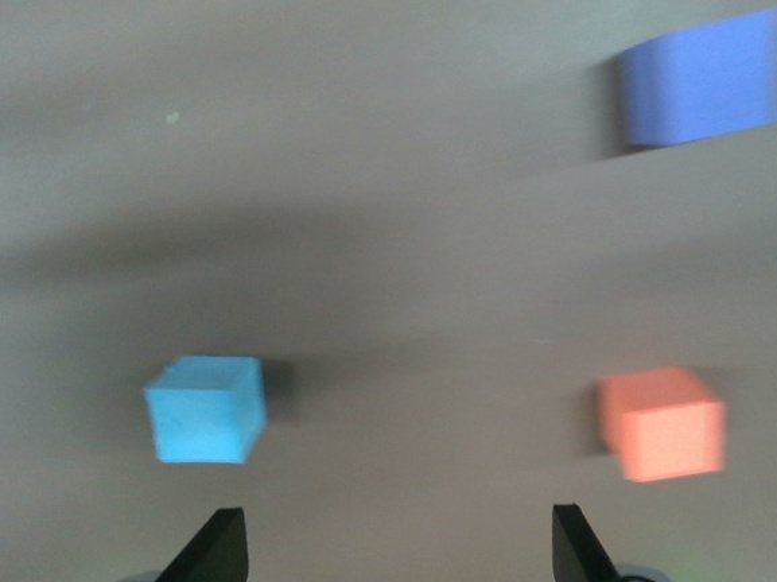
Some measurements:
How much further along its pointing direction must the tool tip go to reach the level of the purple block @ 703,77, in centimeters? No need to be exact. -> 15 centimeters
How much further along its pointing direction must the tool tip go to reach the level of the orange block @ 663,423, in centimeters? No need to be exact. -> 21 centimeters
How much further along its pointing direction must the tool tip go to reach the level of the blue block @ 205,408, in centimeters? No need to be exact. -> 20 centimeters
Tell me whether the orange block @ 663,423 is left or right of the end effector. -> Right
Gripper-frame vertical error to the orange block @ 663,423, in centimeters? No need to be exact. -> Down 4 centimeters
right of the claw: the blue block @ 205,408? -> No
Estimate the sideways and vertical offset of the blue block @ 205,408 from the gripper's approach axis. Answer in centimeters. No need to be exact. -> Left 15 centimeters / down 2 centimeters
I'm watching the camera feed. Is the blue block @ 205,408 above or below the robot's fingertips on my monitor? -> Above
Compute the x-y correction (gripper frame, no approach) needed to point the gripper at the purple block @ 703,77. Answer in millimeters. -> Right 163 millimeters / up 183 millimeters
